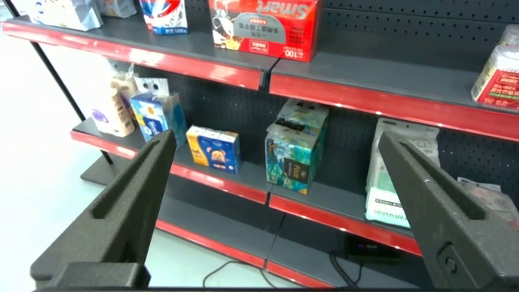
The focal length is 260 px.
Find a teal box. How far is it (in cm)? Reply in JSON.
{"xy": [159, 113], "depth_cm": 81.6}
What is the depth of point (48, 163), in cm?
141.4
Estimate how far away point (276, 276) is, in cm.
108.5
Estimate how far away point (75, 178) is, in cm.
137.8
